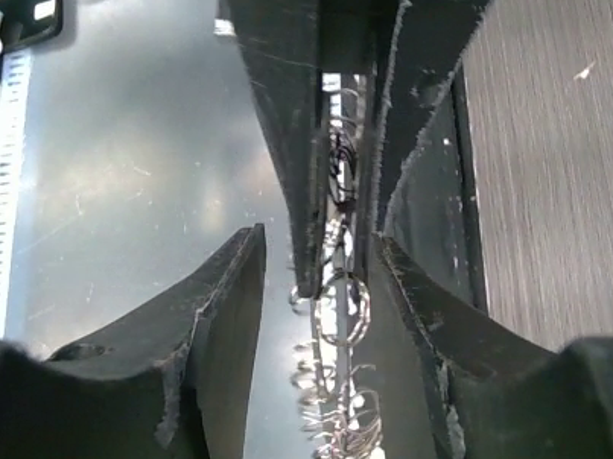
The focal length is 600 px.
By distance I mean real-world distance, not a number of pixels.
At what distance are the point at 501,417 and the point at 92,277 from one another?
0.59 metres

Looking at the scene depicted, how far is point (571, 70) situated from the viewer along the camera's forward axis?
1.605 ft

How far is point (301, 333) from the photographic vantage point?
0.53 m

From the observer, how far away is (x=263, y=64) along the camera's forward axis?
14.0 centimetres

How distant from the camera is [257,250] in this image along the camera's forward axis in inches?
5.63

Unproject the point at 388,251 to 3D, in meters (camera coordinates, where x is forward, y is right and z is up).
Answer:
(0.128, 0.018, -0.005)

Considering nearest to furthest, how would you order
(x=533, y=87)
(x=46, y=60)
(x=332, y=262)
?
(x=332, y=262) < (x=533, y=87) < (x=46, y=60)

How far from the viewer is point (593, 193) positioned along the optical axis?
46.9 centimetres

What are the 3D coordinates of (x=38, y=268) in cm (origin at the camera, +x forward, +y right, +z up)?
(62.1, -27.4, -3.9)

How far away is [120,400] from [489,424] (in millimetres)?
31

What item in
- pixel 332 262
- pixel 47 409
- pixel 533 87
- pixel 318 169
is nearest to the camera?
pixel 47 409

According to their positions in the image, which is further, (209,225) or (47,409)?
(209,225)

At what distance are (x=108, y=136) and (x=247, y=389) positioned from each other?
548mm

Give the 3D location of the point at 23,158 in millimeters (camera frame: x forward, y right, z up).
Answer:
(652, -309, 78)

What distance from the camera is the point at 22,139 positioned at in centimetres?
65.8

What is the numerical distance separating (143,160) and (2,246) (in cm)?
18.4

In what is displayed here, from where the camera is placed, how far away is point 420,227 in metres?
0.51

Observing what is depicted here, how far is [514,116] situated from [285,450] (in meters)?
0.34

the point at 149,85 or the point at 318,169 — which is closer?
the point at 318,169

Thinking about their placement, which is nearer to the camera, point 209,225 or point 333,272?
point 333,272

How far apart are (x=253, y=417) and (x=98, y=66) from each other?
15.84 inches

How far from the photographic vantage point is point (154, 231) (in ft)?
1.92

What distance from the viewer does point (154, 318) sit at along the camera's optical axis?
0.09 metres
